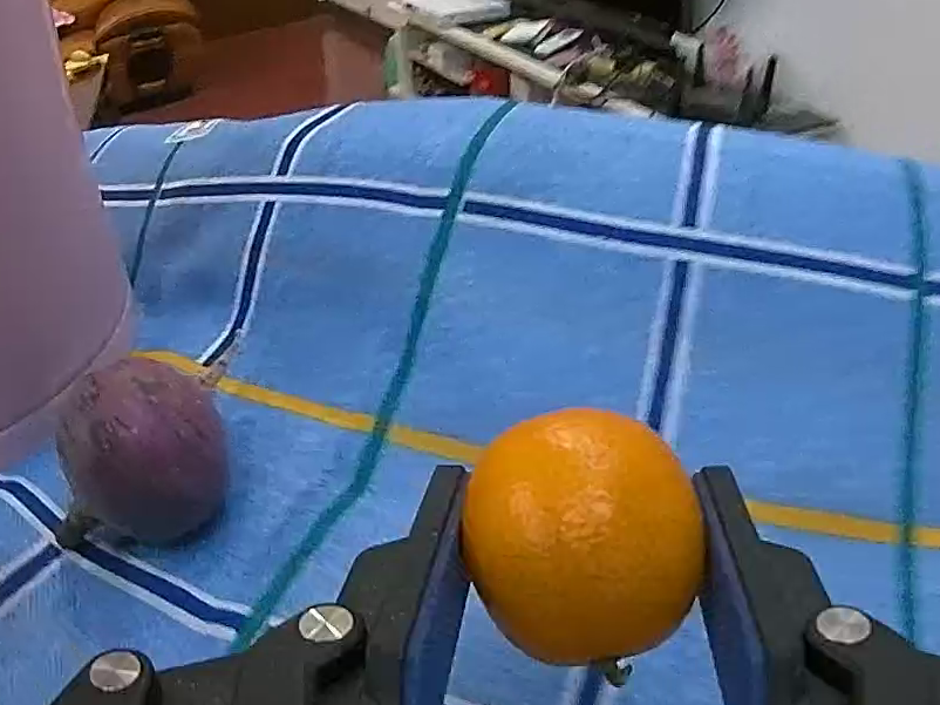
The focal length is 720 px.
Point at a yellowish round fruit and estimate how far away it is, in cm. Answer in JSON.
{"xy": [584, 528], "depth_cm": 9.4}
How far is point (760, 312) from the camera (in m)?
0.217
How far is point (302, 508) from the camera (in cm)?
18.5
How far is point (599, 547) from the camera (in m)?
0.093
